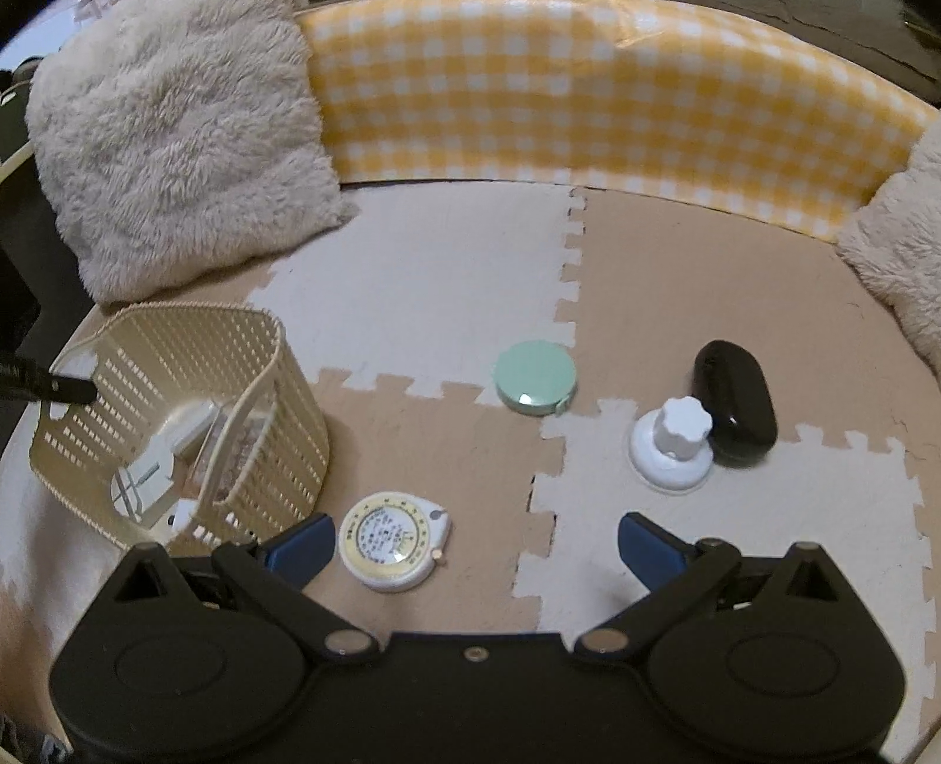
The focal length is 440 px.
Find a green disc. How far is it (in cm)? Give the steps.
Pixel: (535, 377)
Opposite edges: (492, 378), (577, 378)
Span in the image = 577 - 492 = 85 px
Physical span ~ 5.1 cm
Distance from the camera = focal length * physical span / span in the image = 440 * 5.1 / 85 = 26.4 cm
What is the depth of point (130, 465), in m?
0.24
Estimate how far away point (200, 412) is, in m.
0.26
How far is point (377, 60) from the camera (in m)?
0.32
